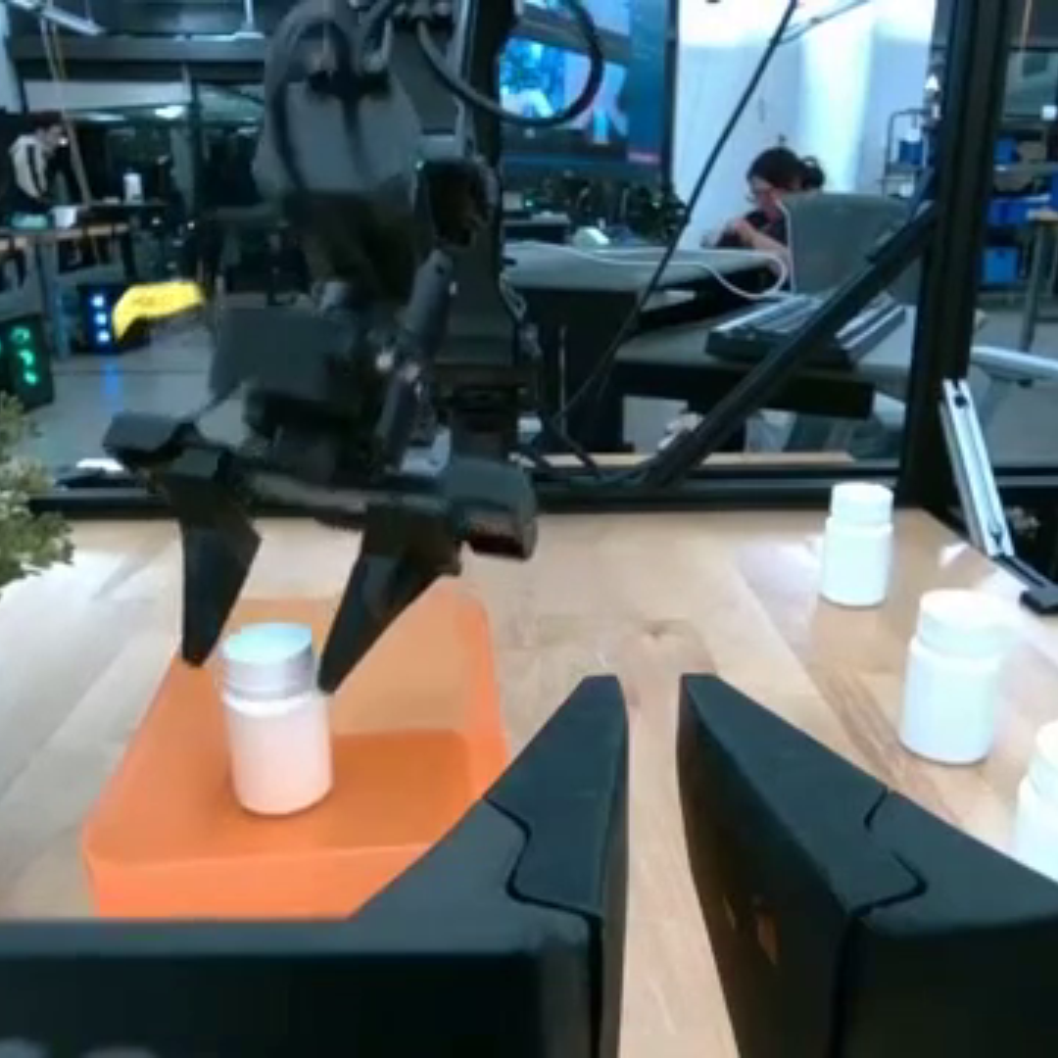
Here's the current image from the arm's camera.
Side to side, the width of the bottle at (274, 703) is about 3.9 cm.
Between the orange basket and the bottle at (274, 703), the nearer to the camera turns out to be the orange basket.
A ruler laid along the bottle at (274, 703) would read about 7.9 cm.
